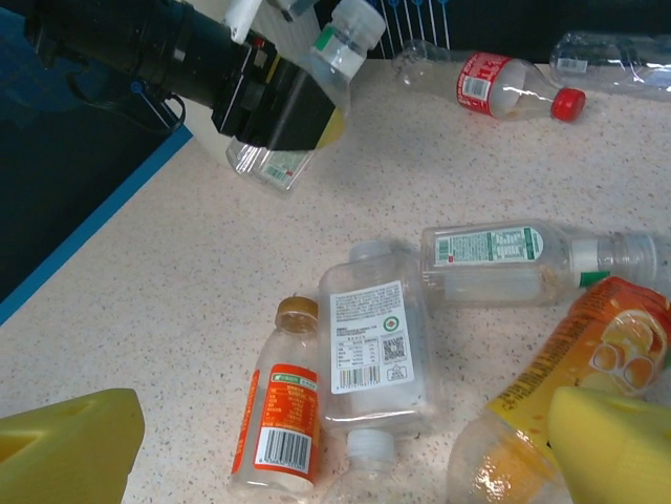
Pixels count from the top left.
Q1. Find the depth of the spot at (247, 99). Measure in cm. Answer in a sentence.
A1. Looking through the camera, the spot at (247, 99) is about 27.2 centimetres away.

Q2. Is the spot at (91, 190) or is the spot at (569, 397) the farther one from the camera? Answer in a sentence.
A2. Of the two, the spot at (91, 190) and the spot at (569, 397), the farther is the spot at (91, 190).

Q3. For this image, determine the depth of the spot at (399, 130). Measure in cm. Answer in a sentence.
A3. The camera is separated from the spot at (399, 130) by 52.2 centimetres.

